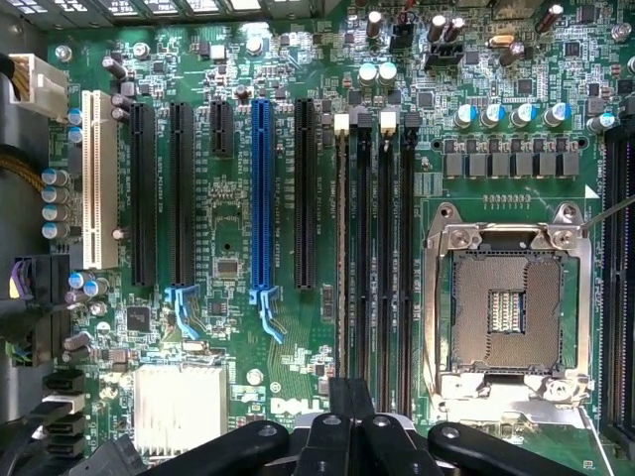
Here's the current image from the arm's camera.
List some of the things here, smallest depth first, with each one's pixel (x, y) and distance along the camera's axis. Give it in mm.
- cylindrical capacitor: [553, 14], 170 mm
- cylindrical capacitor: [516, 50], 173 mm
- cylindrical capacitor: [456, 26], 174 mm
- cylindrical capacitor: [560, 112], 175 mm
- cylindrical capacitor: [438, 24], 175 mm
- cylindrical capacitor: [525, 113], 176 mm
- cylindrical capacitor: [374, 21], 177 mm
- cylindrical capacitor: [597, 125], 177 mm
- cylindrical capacitor: [493, 114], 177 mm
- cylindrical capacitor: [465, 114], 178 mm
- cylindrical capacitor: [387, 74], 180 mm
- black expansion slot: [305, 110], 184 mm
- blue expansion slot: [262, 292], 184 mm
- white expansion slot: [99, 140], 186 mm
- black expansion slot: [182, 142], 190 mm
- black expansion slot: [143, 164], 193 mm
- cylindrical capacitor: [116, 69], 193 mm
- cylindrical capacitor: [50, 194], 195 mm
- cylindrical capacitor: [51, 212], 195 mm
- cylindrical capacitor: [83, 338], 201 mm

